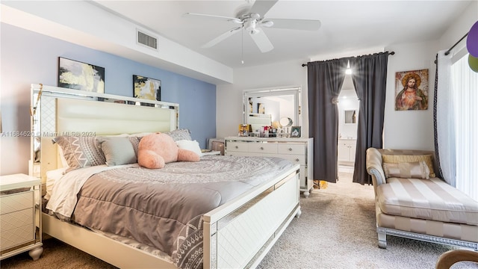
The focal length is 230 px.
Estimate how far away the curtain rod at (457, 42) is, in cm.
257.1
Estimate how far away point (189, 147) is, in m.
3.005
